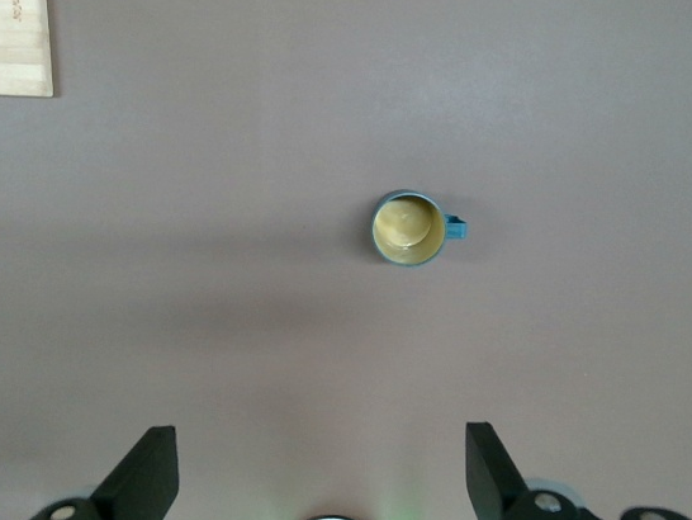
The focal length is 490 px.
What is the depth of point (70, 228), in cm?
65.0
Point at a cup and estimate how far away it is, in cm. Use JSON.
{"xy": [411, 230], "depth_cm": 63.0}
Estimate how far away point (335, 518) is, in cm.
71.6
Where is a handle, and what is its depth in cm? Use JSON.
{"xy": [456, 227], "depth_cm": 59.9}
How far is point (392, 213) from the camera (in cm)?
62.6
